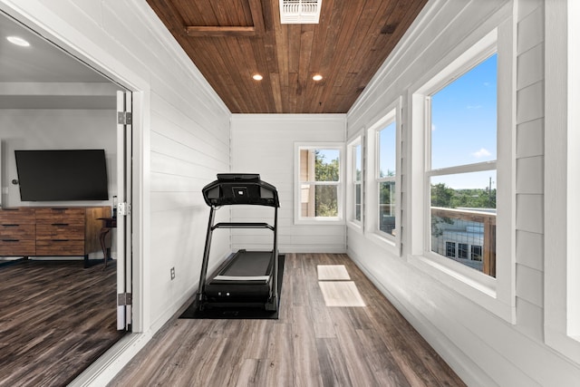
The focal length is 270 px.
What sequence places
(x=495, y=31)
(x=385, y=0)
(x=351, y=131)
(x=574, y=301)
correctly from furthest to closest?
(x=351, y=131)
(x=385, y=0)
(x=495, y=31)
(x=574, y=301)

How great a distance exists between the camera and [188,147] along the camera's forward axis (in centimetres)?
319

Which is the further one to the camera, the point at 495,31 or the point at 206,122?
the point at 206,122

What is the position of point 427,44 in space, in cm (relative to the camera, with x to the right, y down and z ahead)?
(112, -122, 217)

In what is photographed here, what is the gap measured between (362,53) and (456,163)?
1.64 meters

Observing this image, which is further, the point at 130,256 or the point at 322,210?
the point at 322,210

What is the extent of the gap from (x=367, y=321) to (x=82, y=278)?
385cm

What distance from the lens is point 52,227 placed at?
4.32 meters

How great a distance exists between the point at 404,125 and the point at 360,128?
65.8 inches

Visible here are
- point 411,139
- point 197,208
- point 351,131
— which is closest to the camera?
point 411,139

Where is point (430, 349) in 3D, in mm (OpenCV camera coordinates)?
(1096, 1212, 2061)

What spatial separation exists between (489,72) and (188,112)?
2.88 metres

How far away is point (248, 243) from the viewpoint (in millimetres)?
5301

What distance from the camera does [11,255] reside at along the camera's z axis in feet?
14.1

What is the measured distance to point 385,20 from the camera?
2305 millimetres

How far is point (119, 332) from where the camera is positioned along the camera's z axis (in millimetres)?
2246

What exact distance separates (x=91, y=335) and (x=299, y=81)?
3.54m

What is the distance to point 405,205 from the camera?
100 inches

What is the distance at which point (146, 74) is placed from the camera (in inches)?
86.9

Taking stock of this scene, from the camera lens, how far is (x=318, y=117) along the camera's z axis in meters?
5.22

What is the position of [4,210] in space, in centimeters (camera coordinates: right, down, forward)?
(-454, 27, 422)

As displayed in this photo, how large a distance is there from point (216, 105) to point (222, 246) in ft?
7.82

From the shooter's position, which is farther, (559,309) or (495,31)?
(495,31)
